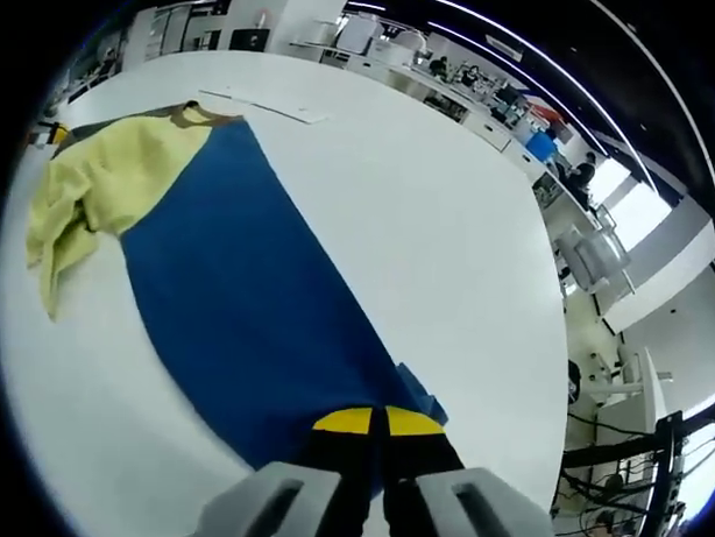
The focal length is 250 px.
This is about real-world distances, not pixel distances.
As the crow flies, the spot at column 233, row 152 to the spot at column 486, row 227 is 0.306 metres.
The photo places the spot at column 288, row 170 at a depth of 0.217 metres.
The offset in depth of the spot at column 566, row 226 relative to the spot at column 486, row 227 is 1.683 metres.
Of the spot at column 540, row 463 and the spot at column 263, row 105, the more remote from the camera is the spot at column 263, row 105.
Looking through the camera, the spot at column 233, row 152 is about 0.206 metres away.
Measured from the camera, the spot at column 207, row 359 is 0.100 metres away.
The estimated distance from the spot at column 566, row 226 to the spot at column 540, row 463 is 2.905 metres.
